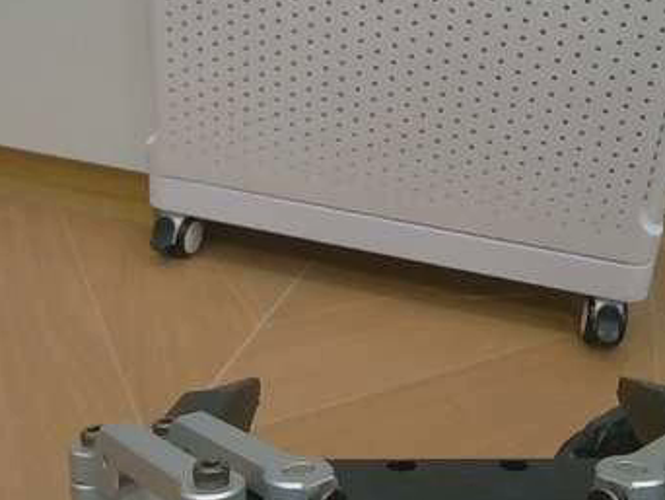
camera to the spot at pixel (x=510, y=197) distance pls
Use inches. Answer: 29.4 inches from the camera.
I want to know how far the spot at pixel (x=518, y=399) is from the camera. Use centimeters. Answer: Close to 71.0 centimeters.
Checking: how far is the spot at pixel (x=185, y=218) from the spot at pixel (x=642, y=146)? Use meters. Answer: It's about 0.502 meters.
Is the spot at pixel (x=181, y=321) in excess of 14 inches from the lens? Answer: Yep
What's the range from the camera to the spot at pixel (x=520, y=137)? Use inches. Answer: 28.2 inches, roughly.
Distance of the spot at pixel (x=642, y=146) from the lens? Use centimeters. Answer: 68.3 centimeters, roughly.
